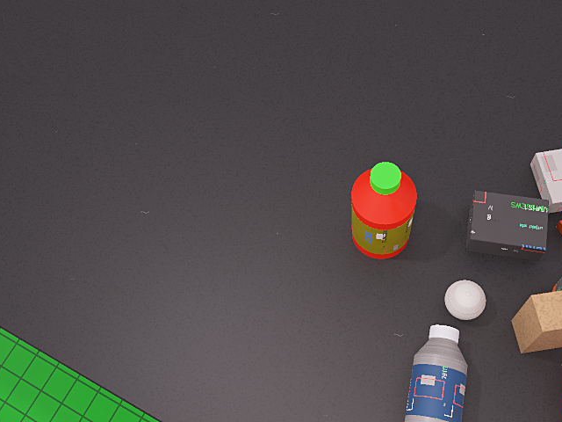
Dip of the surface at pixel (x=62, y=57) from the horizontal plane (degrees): 0
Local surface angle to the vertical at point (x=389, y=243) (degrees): 0
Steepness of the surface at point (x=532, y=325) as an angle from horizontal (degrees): 90
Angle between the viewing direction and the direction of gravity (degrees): 25
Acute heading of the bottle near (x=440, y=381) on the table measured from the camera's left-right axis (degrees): 77
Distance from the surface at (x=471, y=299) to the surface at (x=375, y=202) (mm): 148
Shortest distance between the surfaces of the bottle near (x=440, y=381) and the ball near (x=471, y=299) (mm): 17
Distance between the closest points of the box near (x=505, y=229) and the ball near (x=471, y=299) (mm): 45
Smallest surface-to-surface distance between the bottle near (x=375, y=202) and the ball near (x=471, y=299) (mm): 70
